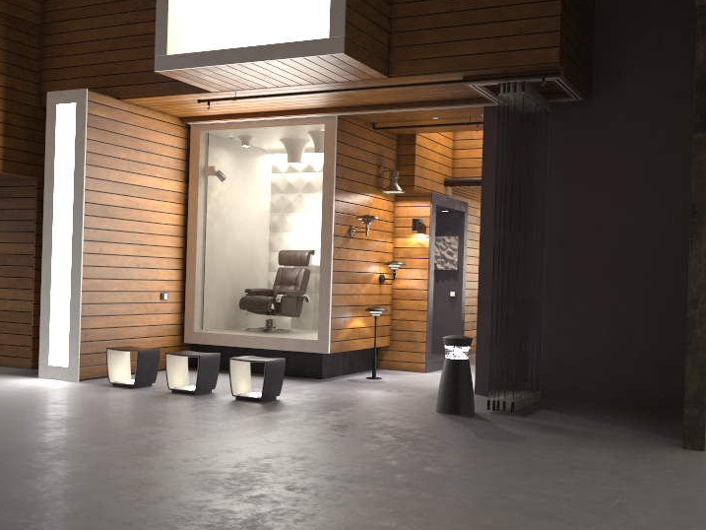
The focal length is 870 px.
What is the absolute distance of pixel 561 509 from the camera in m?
4.55

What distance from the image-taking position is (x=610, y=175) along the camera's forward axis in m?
8.64

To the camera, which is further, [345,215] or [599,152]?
[345,215]

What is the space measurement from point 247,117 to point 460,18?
3.21 meters

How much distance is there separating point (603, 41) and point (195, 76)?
403cm

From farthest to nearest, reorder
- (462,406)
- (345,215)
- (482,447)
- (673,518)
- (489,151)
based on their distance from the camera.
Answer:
(345,215) → (489,151) → (462,406) → (482,447) → (673,518)

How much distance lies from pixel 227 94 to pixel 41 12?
2.76 metres

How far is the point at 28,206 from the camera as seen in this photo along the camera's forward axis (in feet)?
33.5

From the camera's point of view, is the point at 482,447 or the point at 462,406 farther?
the point at 462,406

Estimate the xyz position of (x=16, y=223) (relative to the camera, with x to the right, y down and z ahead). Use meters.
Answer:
(-3.97, -0.49, 10.28)

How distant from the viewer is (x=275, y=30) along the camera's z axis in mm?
9685

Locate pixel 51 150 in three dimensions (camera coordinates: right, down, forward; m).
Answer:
(-3.24, -1.23, 9.40)

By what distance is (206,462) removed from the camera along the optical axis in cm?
541

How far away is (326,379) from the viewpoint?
396 inches

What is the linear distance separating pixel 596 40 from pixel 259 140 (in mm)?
4459

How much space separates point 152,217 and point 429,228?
347cm

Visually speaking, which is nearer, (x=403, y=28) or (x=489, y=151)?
(x=403, y=28)

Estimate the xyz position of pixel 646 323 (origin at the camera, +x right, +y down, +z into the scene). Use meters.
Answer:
(2.84, 0.57, 8.45)

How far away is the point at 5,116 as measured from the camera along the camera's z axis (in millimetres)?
9718

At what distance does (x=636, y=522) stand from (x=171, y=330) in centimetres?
720

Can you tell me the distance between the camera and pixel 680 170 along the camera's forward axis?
27.4 ft

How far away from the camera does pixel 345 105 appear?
31.4 ft

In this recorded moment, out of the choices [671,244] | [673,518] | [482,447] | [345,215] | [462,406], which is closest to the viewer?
[673,518]
